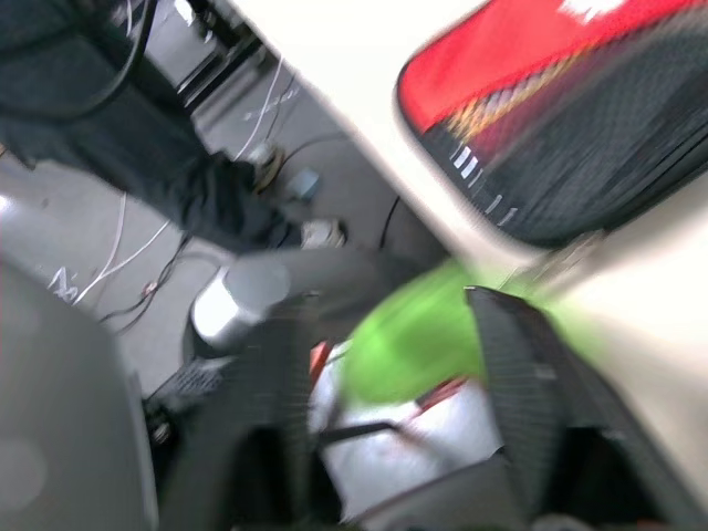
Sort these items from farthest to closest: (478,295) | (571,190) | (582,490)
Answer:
(571,190), (478,295), (582,490)

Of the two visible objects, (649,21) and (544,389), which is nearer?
(544,389)

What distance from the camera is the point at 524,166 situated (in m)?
0.181

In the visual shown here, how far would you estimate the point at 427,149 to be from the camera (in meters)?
0.211

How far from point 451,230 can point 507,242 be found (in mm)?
27

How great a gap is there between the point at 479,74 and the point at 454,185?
56 millimetres

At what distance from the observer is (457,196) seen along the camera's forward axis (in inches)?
7.87

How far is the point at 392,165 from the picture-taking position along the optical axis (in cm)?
22.9

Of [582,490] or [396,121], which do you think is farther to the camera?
[396,121]

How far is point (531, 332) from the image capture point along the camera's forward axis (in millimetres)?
76

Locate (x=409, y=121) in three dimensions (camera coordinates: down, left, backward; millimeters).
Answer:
(-73, -31, -221)

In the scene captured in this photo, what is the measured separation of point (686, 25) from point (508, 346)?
167mm

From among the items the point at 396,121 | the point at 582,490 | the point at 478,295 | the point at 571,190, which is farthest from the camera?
the point at 396,121

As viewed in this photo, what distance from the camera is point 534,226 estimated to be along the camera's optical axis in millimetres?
172

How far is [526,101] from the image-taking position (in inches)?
7.43

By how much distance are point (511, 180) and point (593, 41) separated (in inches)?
2.63

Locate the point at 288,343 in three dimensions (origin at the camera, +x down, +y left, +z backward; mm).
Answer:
(14, 11, -78)

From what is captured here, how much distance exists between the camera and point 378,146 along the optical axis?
236 mm

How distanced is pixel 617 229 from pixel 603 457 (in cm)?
13.3

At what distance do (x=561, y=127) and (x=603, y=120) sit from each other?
0.015m

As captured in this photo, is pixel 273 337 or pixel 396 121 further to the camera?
pixel 396 121

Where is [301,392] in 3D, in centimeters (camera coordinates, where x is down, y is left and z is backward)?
(2.1, 0.8, -7.1)

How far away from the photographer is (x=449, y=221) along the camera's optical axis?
20.4cm
